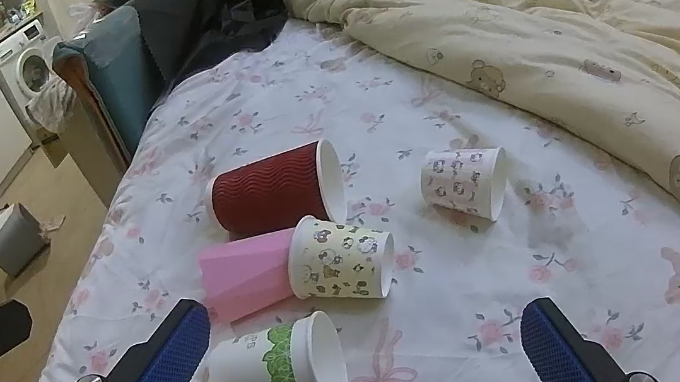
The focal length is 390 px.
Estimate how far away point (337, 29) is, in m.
0.807
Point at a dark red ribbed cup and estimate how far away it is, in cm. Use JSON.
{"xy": [262, 196], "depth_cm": 34.5}
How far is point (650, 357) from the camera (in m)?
0.215
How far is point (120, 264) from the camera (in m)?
0.363
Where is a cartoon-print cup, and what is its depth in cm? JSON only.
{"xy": [333, 258], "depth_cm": 28.7}
